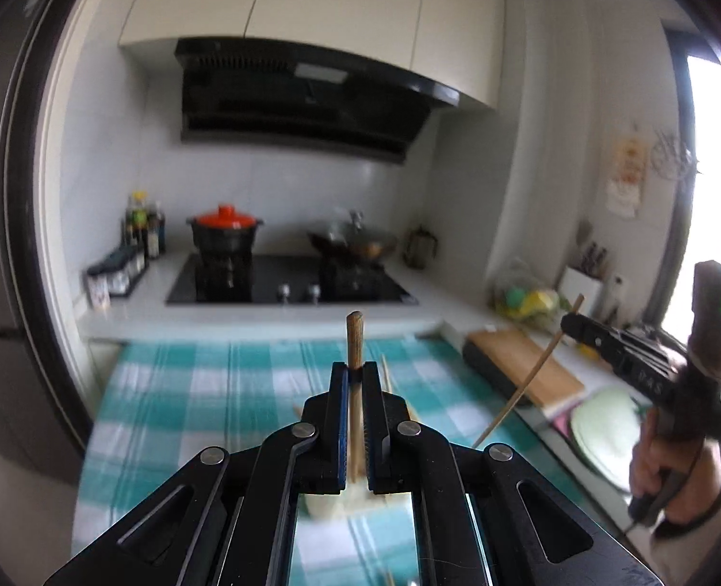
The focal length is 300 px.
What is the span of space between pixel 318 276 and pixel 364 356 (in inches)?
14.87

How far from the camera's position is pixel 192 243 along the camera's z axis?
1034mm

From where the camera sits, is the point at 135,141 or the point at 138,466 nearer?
the point at 138,466

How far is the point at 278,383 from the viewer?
57.8cm

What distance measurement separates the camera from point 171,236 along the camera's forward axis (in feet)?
3.232

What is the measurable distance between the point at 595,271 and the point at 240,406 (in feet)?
3.657

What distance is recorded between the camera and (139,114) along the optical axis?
69.4 centimetres

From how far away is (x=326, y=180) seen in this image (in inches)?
44.89

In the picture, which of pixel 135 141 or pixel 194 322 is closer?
pixel 194 322

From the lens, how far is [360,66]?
67.3 centimetres

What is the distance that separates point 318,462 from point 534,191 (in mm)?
1155

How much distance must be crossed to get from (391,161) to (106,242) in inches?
42.94

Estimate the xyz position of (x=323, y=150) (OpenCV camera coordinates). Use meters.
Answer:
(-0.136, -0.538, 1.018)

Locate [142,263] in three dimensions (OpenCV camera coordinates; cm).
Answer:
(-71.4, -10.1, 77.9)

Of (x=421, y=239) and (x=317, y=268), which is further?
(x=421, y=239)

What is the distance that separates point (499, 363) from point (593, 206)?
76.3cm

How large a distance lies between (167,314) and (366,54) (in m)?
0.888

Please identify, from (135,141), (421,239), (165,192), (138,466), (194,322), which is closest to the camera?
(138,466)

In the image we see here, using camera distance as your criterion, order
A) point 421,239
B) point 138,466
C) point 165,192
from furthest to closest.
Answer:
point 421,239 > point 165,192 > point 138,466

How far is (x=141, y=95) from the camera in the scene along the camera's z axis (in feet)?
2.164

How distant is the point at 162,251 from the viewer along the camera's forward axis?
0.944m

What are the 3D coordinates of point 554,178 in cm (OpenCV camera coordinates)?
(71.1, -41.5, 85.1)

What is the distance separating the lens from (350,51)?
631 mm
